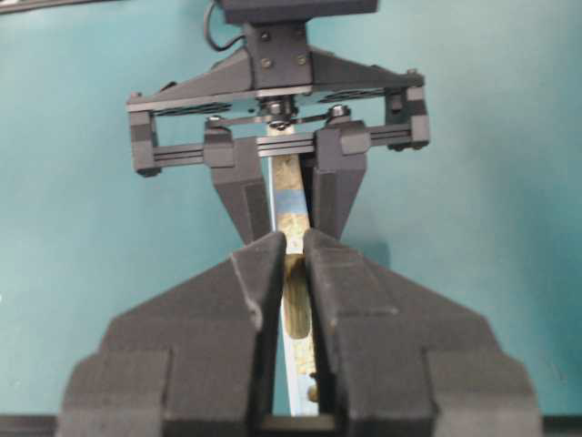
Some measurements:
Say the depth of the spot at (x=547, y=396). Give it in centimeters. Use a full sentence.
The spot at (x=547, y=396) appears at a camera distance of 28.1 cm.

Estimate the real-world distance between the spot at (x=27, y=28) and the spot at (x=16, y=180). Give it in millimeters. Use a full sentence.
Going straight from the spot at (x=27, y=28) to the spot at (x=16, y=180) covers 206 mm.

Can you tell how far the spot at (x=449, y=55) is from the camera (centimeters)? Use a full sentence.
Along the camera's viewing axis, the spot at (x=449, y=55) is 48.6 cm out.

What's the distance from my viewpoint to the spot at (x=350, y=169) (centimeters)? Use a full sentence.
Looking through the camera, the spot at (x=350, y=169) is about 26.9 cm away.

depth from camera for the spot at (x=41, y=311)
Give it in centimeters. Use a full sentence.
The spot at (x=41, y=311) lies at roughly 38.3 cm from the camera.

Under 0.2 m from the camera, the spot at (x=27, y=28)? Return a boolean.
False

